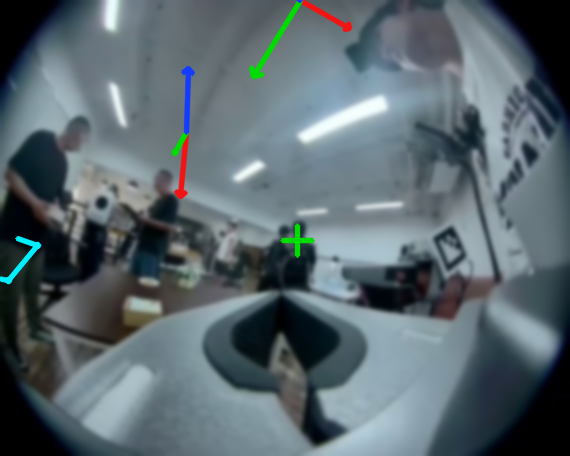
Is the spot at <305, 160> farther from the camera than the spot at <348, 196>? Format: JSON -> {"estimate": false}
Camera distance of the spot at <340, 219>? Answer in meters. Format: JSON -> {"estimate_m": 4.90}
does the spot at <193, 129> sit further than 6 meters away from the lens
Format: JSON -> {"estimate": false}
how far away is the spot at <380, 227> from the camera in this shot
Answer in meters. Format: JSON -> {"estimate_m": 3.93}
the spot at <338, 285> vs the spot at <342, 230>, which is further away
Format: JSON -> {"estimate": "spot at <342, 230>"}
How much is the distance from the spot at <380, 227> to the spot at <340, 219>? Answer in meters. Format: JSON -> {"estimate_m": 1.48}
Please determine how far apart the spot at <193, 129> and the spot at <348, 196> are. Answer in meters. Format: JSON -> {"estimate_m": 4.88}
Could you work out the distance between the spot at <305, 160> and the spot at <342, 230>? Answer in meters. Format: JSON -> {"estimate_m": 2.91}
